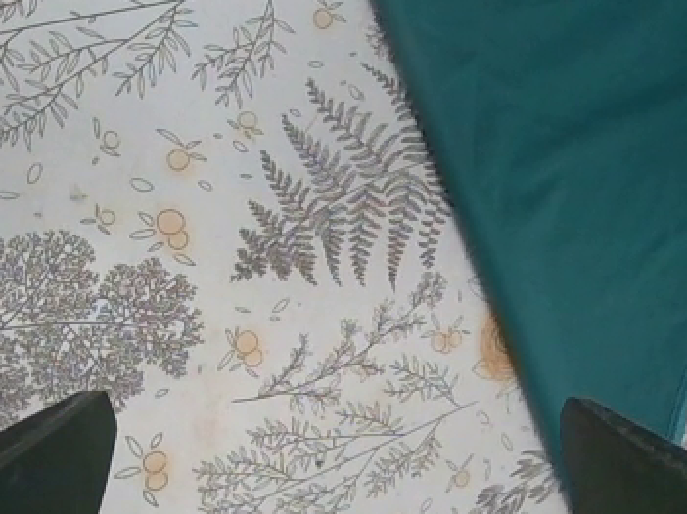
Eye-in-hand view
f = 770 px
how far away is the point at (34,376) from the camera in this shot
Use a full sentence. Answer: The camera is separated from the point at (34,376) by 27 centimeters.
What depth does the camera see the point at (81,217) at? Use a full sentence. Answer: Along the camera's viewing axis, the point at (81,217) is 28 centimeters out.
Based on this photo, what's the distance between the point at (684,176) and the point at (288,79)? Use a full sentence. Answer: The distance from the point at (684,176) to the point at (288,79) is 28 centimeters.
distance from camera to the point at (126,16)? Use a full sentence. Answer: The depth of the point at (126,16) is 28 centimeters.
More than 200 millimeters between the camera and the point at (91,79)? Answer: yes
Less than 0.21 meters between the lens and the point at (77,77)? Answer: no
